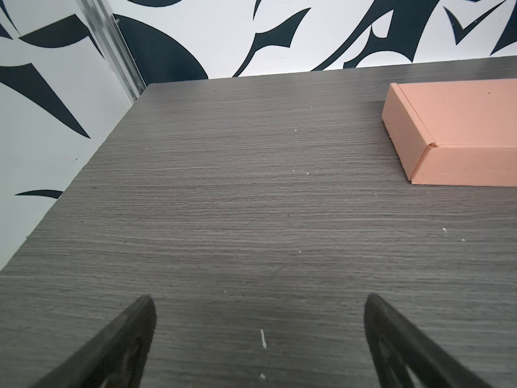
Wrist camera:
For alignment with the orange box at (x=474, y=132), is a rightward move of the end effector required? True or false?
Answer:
true
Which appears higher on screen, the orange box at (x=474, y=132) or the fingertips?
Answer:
the orange box at (x=474, y=132)
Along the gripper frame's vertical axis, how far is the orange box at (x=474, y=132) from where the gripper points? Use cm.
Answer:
up: 4.3 centimeters
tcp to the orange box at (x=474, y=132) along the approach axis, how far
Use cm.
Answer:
about 11.6 centimeters
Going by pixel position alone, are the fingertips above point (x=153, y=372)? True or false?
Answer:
true
